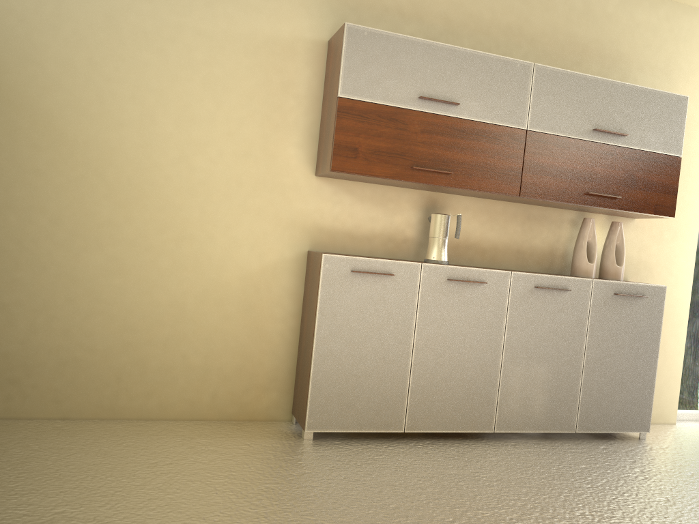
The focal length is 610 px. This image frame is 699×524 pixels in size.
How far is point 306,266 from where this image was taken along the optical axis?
3.55 metres

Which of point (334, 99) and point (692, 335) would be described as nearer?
point (334, 99)

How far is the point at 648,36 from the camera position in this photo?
4.17 m

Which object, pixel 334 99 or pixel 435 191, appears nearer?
pixel 334 99

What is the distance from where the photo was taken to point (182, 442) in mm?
3056

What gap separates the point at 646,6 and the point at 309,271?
298cm

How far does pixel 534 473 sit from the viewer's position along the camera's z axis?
311 cm

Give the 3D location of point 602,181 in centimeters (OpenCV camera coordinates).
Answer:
(156, -50, 372)

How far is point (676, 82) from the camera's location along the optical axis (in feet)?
14.0

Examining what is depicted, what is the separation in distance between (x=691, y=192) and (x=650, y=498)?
2.40 metres

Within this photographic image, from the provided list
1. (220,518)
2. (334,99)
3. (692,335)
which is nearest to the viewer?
(220,518)

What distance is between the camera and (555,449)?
3.57 m

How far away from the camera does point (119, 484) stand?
2.50 metres

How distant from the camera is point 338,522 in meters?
2.35

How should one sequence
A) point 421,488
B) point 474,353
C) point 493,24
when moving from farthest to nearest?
point 493,24 > point 474,353 > point 421,488

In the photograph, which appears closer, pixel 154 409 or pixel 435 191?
pixel 154 409

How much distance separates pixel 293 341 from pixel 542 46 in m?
2.48

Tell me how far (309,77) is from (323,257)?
3.54ft

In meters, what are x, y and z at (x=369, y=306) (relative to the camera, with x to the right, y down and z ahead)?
(0.11, 0.24, 3.32)

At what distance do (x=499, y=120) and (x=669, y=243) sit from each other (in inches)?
70.8

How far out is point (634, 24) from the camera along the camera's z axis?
413cm

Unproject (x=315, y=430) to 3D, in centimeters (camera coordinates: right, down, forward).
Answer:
(-18, 91, 327)

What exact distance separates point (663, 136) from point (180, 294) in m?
3.12
